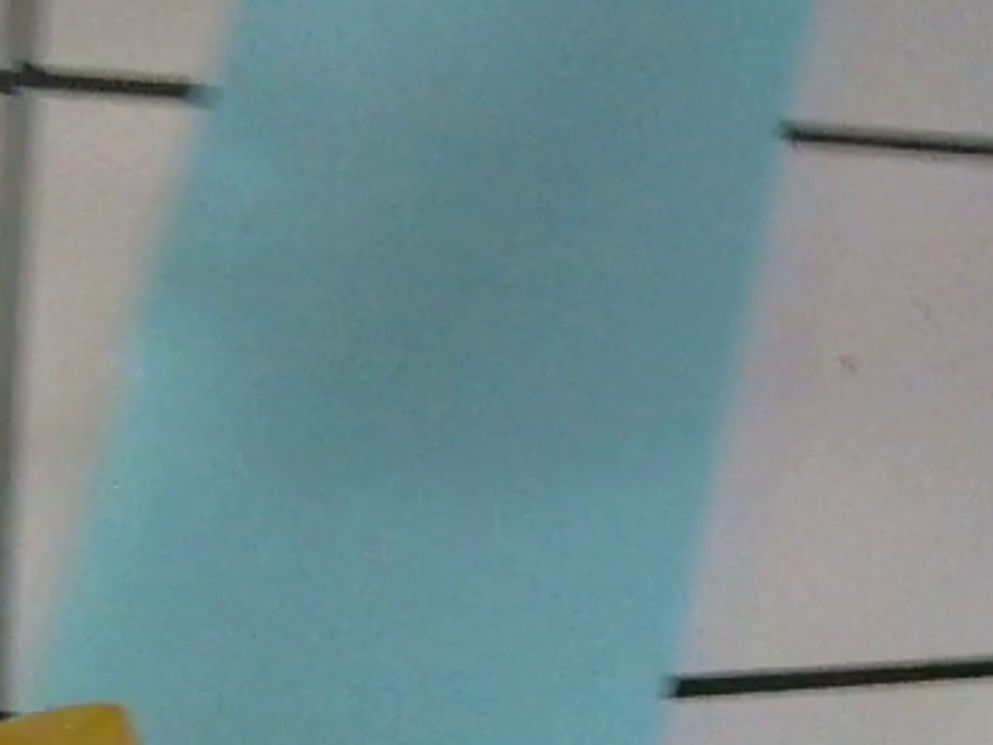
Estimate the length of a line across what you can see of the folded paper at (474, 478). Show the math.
Actual size ≈ 9.8 cm
Edge pixels: (120, 406), (700, 524)
Size in pixels = √((700 − 120)² + (524 − 406)²) = 592 px
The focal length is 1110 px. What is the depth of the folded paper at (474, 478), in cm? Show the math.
Depth = focal length × actual size ÷ size in pixels = 1110 × 9.8 ÷ 592 = 18.4 cm
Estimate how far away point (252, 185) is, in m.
0.182
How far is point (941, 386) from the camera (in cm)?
21.0
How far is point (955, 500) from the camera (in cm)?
20.8
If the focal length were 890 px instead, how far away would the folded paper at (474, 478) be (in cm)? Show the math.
Depth = focal length × actual size ÷ size in pixels = 890 × 9.8 ÷ 592 = 14.7 cm
